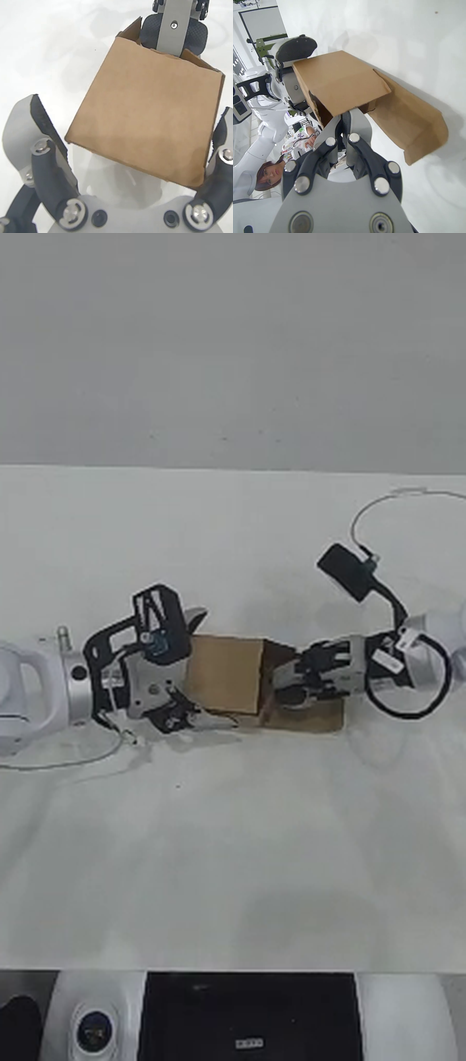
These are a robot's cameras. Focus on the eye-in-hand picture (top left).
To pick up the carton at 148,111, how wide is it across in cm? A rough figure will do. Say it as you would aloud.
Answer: eight centimetres
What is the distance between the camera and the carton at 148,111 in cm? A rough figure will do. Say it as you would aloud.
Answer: ten centimetres
